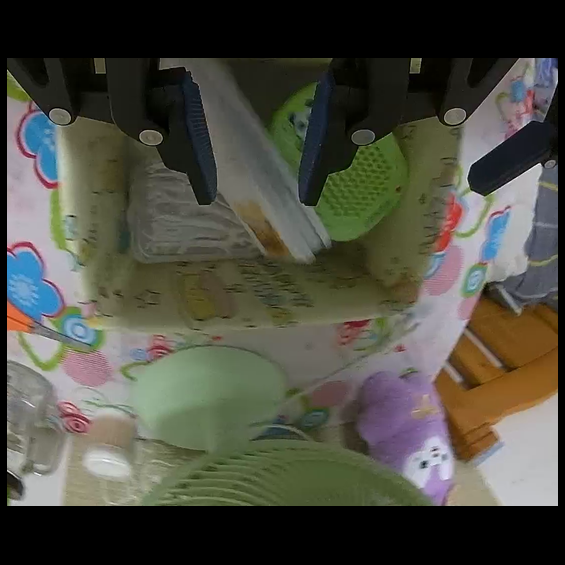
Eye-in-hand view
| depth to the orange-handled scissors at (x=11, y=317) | 8.2 inches |
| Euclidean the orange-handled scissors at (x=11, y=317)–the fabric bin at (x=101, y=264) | 7.2 inches |
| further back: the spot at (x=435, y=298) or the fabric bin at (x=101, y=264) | the spot at (x=435, y=298) |
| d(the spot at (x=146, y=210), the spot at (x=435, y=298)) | 12.8 inches |
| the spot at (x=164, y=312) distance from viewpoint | 5.9 inches |
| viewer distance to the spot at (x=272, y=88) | 6.9 inches |
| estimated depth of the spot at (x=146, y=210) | 6.1 inches |
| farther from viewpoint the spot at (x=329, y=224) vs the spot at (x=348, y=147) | the spot at (x=329, y=224) |
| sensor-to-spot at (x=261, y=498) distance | 5.3 inches |
